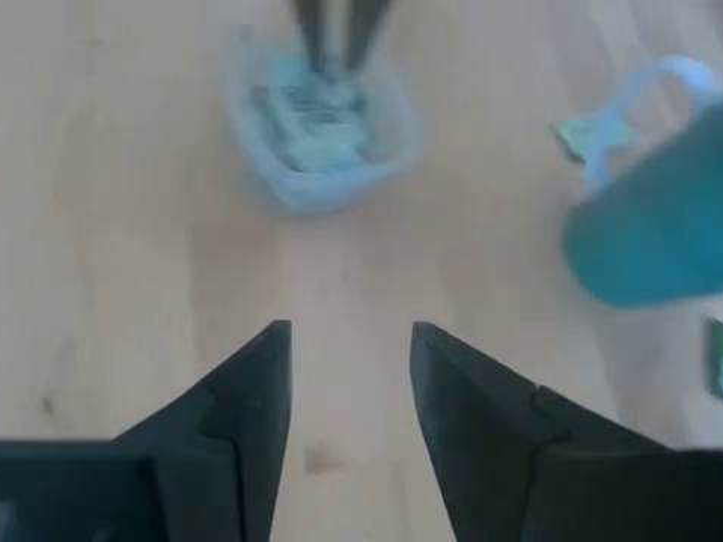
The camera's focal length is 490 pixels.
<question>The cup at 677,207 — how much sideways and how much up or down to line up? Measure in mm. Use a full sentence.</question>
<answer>In the wrist camera view, aligning the jaws with the cup at 677,207 takes a move of 170 mm right and 3 mm up.</answer>
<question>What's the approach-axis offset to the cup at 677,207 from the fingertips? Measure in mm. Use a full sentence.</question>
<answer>Along the gripper's pointing direction, the cup at 677,207 lies ahead of the fingertips by 133 mm.</answer>
